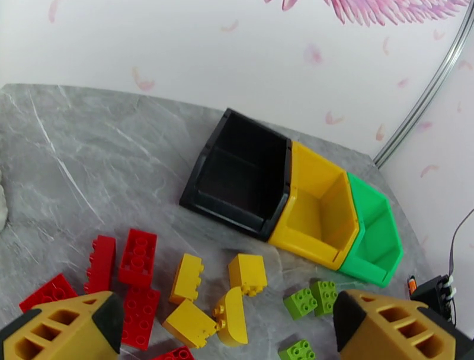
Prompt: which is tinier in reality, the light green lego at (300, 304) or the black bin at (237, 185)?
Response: The light green lego

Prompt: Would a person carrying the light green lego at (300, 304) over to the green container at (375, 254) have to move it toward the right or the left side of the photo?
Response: Right

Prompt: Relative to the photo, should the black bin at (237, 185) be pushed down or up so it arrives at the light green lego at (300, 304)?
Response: Down

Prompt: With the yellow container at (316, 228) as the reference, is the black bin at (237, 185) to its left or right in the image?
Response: Left

